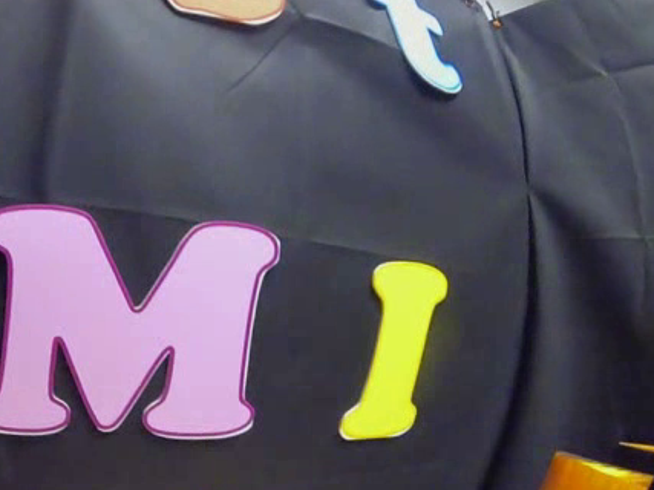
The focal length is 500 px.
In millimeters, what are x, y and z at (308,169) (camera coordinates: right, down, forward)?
(-21, -116, 683)

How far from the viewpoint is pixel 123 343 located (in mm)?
538

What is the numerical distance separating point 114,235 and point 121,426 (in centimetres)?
27.9

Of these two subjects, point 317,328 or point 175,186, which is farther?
point 317,328

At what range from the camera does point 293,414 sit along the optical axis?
2.159ft

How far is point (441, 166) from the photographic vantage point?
2.684ft

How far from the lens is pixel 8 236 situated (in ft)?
1.56

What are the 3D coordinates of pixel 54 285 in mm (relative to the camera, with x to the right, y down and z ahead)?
(-312, 53, 499)

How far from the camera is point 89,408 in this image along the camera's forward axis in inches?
20.32

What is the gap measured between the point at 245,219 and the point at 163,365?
0.769 feet

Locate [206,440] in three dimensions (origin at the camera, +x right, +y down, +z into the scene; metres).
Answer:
(-0.141, 0.293, 0.595)

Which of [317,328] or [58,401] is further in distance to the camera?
[317,328]

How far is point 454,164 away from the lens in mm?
837

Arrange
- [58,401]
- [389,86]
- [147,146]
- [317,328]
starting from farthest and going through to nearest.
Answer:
[389,86], [317,328], [147,146], [58,401]

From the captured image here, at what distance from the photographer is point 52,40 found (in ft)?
1.75

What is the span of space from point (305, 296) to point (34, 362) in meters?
0.37

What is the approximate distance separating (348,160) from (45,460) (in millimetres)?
629

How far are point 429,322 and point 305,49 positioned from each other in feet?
1.64

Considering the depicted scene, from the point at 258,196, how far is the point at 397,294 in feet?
0.89

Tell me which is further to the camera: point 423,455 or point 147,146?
point 423,455

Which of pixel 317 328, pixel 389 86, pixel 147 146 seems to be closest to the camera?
pixel 147 146

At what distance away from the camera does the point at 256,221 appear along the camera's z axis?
63.6 centimetres

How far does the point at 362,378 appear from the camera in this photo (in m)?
0.71
